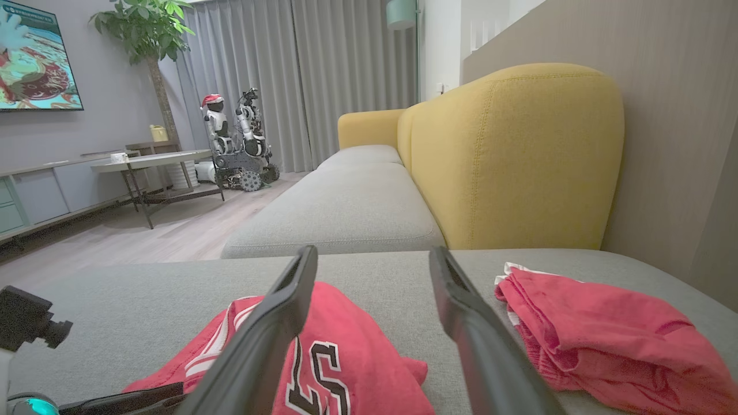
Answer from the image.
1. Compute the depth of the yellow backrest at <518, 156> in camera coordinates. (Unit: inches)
20.9
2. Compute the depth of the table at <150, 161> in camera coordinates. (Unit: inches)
74.1
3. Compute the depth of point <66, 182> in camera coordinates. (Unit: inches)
72.1
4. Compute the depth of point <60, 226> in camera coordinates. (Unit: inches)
83.5
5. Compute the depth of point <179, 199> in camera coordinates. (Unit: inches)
94.4
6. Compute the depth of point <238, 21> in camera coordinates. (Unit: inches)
126.4
